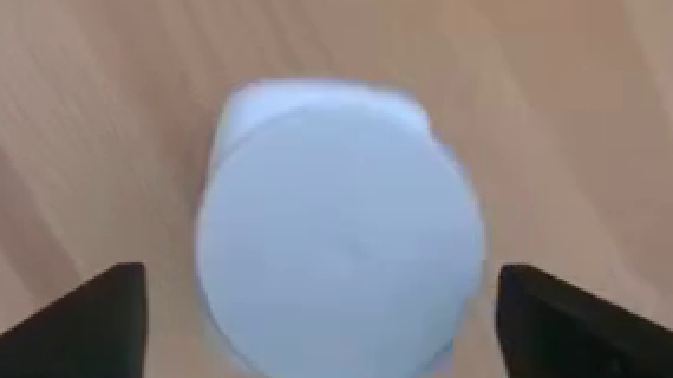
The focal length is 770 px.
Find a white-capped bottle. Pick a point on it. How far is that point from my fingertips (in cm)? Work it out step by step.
Where the fingertips would meet: at (335, 294), depth ≈ 10.9 cm
White-capped bottle: at (336, 232), depth ≈ 9.9 cm
Forward = object depth - fingertip depth = 9.9 - 10.9 = -1.0 cm
Right of the fingertips ≈ -0.1 cm
Down from the fingertips ≈ -1.0 cm
Straight-line distance = √(forward² + right² + down²) = √((-1.0)² + (-0.1)² + (-1.0)²) = 1.4 cm
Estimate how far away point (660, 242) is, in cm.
19.1
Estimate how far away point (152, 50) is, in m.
0.185
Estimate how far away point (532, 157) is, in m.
0.189
